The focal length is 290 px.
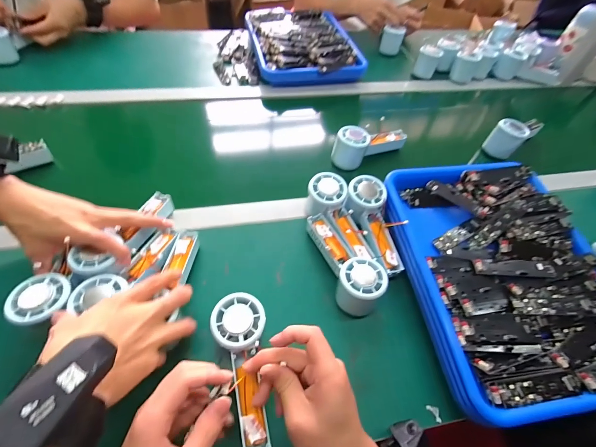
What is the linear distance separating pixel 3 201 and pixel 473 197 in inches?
23.73

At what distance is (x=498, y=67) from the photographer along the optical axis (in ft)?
2.503

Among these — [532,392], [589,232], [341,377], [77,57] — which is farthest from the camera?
[77,57]

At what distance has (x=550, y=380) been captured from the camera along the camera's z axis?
0.311 metres

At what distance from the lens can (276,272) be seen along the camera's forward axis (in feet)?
1.402

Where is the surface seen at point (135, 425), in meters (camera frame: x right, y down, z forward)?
(-0.129, 0.161, 0.234)

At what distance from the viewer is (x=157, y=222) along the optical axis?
39.1 centimetres

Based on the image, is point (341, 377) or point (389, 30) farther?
point (389, 30)

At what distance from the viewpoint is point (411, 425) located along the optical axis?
29.6 centimetres

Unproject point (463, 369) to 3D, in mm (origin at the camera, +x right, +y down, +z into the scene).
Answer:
(175, 154, 310)

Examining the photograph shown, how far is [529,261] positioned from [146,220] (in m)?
0.510

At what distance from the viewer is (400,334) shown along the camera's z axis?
1.223ft

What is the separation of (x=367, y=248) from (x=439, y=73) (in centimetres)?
61.9

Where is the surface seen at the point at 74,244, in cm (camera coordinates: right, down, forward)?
(-25.1, 2.4, 33.0)

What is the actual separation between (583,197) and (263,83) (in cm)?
72.4

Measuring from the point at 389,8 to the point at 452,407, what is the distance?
0.884 m

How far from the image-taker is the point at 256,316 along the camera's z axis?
0.321 meters

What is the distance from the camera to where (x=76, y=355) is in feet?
0.592

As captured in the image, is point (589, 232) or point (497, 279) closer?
point (497, 279)

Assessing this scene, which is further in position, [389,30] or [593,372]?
[389,30]

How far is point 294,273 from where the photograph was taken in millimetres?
424

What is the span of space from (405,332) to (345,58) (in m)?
0.612

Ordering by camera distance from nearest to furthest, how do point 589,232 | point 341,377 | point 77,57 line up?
point 341,377 < point 589,232 < point 77,57
